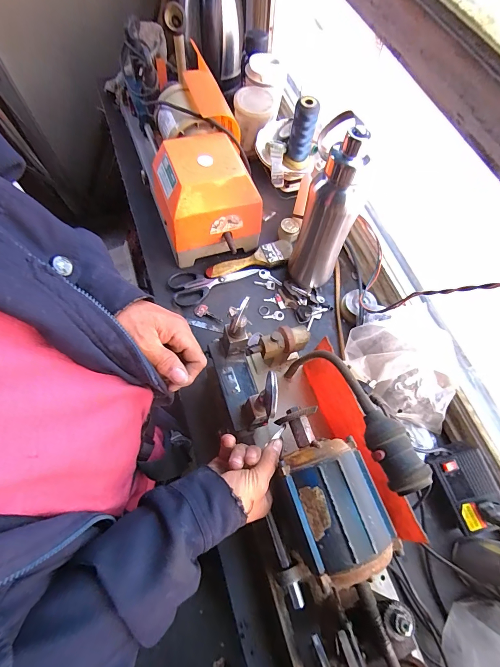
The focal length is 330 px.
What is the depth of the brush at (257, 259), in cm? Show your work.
Edges: (206, 277), (292, 248)
Real span parallel to the image plane: about 17.7 cm
Span in the image = sqrt((292 - 206)^2 + (277 - 248)^2) = 91 px
Distance from the camera = focal length * real span / span in the image = 330 * 17.7 / 91 = 64.2 cm
